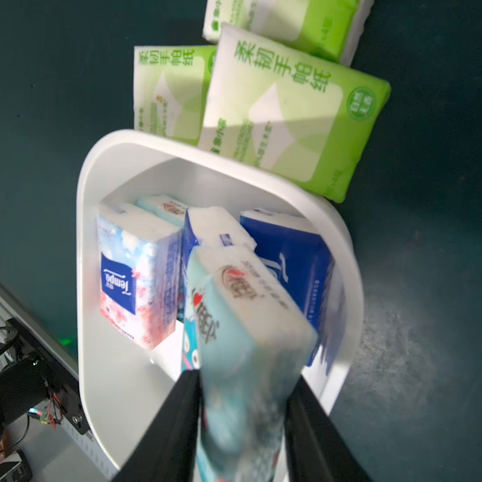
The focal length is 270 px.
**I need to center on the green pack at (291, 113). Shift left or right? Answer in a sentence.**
To line up with the green pack at (291, 113), the gripper must shift right.

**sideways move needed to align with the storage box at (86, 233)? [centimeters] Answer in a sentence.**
For the fingers to line up with the storage box at (86, 233), the hand should shift 10 cm left.

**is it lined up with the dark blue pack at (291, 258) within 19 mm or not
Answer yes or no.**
no

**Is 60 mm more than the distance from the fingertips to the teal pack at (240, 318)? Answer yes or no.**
yes

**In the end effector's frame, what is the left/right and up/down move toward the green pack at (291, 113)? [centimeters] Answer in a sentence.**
To center the green pack at (291, 113) on the tool axis, the gripper moves 2 cm right and 8 cm up.

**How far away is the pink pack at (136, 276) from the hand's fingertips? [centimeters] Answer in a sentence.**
The pink pack at (136, 276) lies roughly 9 cm from the fingertips.

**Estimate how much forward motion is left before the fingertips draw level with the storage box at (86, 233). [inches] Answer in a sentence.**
To be level with the storage box at (86, 233), the gripper must still advance 3 in.

